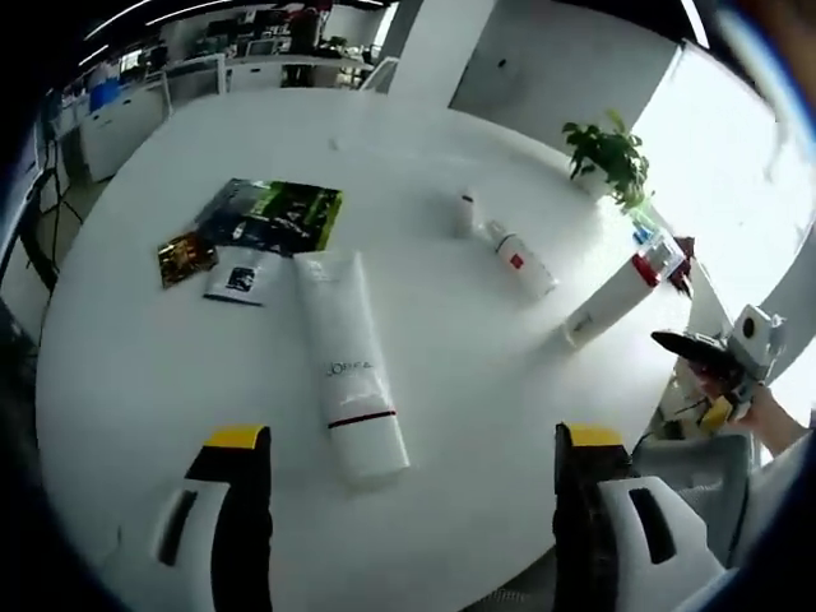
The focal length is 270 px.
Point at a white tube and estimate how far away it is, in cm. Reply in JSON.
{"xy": [355, 395], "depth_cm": 14.8}
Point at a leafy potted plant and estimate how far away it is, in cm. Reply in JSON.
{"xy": [607, 162], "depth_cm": 63.4}
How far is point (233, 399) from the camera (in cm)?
14.5
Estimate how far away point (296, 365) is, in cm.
17.5
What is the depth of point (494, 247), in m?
0.332
